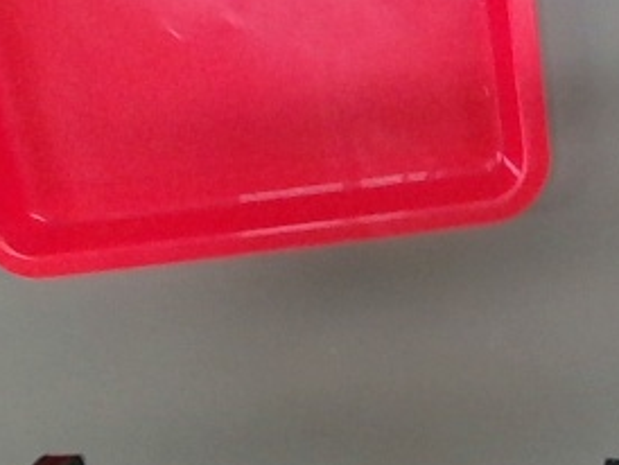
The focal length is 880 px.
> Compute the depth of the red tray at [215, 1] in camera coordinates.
49.4cm from the camera.
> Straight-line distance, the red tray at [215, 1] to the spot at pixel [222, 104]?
Looks like 6.1cm.
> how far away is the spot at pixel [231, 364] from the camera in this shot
It's about 58.4cm away.
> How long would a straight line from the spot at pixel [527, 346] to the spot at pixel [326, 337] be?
They're about 12.8cm apart.
